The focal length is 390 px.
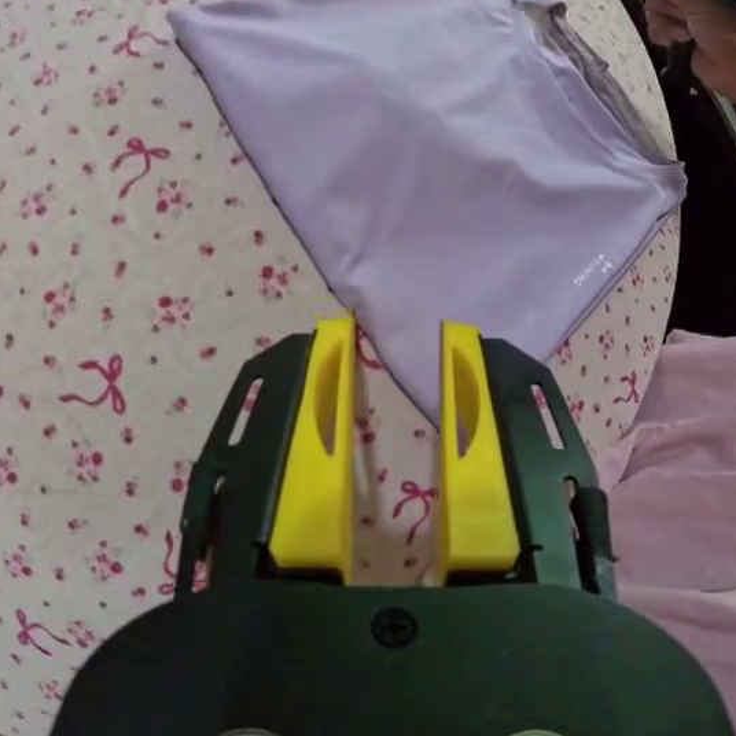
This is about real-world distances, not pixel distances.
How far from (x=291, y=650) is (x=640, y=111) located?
0.546 m

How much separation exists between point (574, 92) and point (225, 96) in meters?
0.294

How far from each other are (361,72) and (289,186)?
0.100 meters

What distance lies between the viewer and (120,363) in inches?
6.69

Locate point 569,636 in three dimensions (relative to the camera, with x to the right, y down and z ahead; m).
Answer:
(0.029, 0.041, 0.045)

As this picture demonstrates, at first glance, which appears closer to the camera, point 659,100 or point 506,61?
point 506,61

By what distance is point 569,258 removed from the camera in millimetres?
250

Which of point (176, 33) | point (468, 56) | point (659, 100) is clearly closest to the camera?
point (176, 33)

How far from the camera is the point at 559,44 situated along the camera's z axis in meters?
0.262

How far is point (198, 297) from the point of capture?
0.182 meters

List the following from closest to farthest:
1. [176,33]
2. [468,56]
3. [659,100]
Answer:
[176,33], [468,56], [659,100]

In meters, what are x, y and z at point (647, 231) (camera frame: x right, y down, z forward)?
(0.253, -0.120, 0.278)

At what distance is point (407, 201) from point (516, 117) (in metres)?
0.132

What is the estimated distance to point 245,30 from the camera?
17.6 cm

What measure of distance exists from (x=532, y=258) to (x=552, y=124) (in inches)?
5.09

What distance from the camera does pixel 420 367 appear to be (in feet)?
0.660

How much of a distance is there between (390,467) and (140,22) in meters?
0.319

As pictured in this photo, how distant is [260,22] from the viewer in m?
0.180

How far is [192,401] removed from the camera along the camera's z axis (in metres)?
0.179

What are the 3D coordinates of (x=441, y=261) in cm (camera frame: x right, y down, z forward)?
(4.1, -5.9, 20.8)

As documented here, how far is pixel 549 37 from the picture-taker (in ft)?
0.852

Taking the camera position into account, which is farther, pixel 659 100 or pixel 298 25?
pixel 659 100

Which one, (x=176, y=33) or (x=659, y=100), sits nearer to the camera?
(x=176, y=33)
